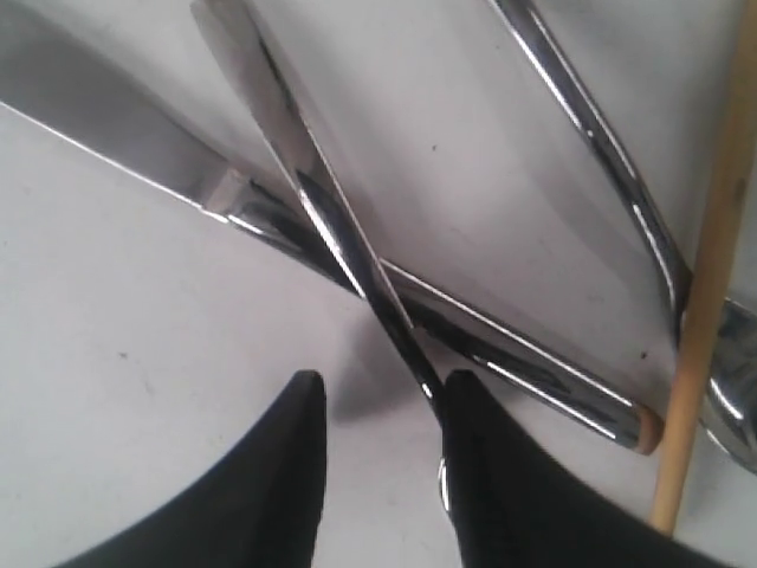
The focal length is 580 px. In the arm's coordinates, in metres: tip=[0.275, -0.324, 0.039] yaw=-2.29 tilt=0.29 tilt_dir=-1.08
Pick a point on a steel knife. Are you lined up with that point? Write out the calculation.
Steel knife: at (108, 118)
Spot straight below the gripper: (379, 398)
Gap right in the image ≈ -0.056 m
Gap up in the image ≈ 0.059 m
Image right, in the arm's axes = (cos(yaw), sin(yaw)) = (cos(-2.29), sin(-2.29)) = (-0.659, -0.752)
Image up, in the arm's axes = (-sin(yaw), cos(yaw)) = (0.752, -0.659)
Move = gap right × image right + gap up × image up = -0.056 × (-0.659, -0.752) + 0.059 × (0.752, -0.659) = (0.081, 0.003) m
Target = tip + move = (0.275, -0.324) + (0.081, 0.003) = (0.356, -0.321) m
Distance to move = √(0.081² + 0.003²) = 0.081 m
Lined up (within 0.02 m)? 0.081 ≥ 0.02, so no
